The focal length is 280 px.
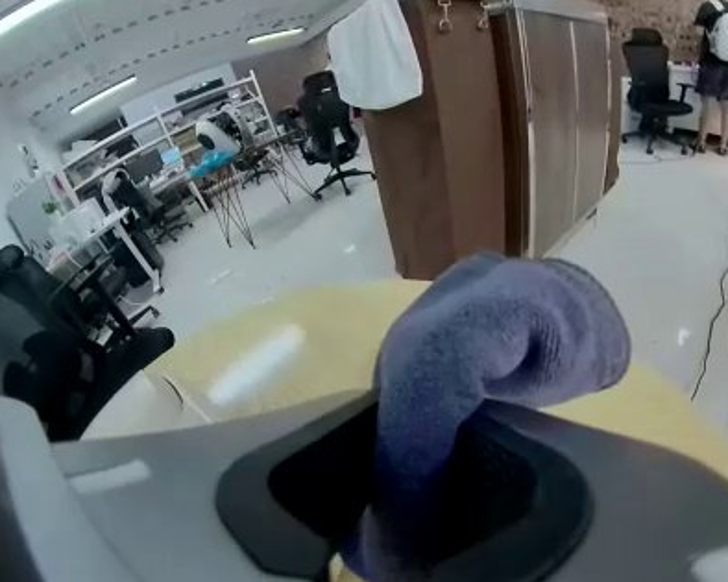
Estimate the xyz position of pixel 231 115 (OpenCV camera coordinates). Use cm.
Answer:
(-118.5, -144.3, 204.2)

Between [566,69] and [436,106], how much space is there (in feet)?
1.803

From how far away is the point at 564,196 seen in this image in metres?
0.798

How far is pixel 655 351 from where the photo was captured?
65.4 cm

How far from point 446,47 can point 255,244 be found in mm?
2238

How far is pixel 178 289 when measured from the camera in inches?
87.57

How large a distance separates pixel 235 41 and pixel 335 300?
5.795 metres

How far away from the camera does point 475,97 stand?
50.6cm

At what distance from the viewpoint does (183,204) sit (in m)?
4.239

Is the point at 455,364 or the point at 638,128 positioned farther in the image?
the point at 638,128

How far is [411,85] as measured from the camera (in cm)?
43.3

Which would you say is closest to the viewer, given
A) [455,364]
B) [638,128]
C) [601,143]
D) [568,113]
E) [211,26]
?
[455,364]

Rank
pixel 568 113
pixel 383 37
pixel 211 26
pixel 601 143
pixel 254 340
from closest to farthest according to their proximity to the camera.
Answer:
pixel 254 340 → pixel 383 37 → pixel 568 113 → pixel 601 143 → pixel 211 26

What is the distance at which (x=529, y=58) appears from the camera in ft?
1.545

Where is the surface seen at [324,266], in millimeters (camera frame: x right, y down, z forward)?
(-249, -147, 1740)

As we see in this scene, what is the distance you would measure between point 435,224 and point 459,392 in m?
0.694

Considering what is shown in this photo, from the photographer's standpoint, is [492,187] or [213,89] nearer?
[492,187]

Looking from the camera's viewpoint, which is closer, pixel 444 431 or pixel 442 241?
pixel 444 431

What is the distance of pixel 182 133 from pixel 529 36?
17.214 ft

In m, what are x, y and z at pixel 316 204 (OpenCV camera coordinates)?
(-0.472, -0.830, 2.625)

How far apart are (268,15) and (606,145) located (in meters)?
5.246

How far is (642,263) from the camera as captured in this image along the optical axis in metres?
0.876

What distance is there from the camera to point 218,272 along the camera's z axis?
7.165ft
